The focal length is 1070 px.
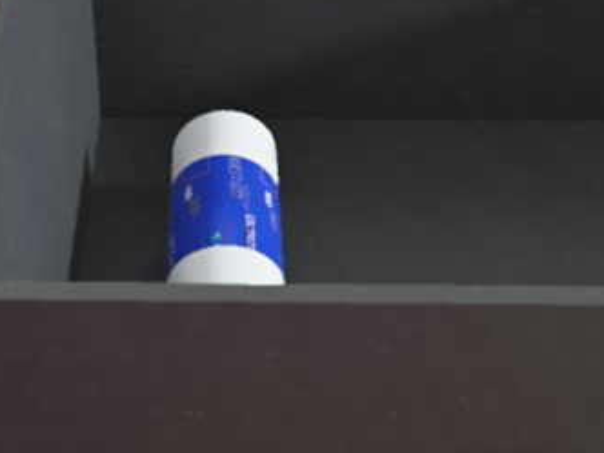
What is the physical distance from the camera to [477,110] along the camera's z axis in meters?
0.716

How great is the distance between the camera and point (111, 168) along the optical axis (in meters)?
0.659

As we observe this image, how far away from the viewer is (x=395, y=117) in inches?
28.16

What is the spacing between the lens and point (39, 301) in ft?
0.865

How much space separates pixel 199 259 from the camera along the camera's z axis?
516 millimetres

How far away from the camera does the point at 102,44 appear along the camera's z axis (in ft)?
2.180

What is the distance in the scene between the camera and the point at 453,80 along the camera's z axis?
2.297 ft

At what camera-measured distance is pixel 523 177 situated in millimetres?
677
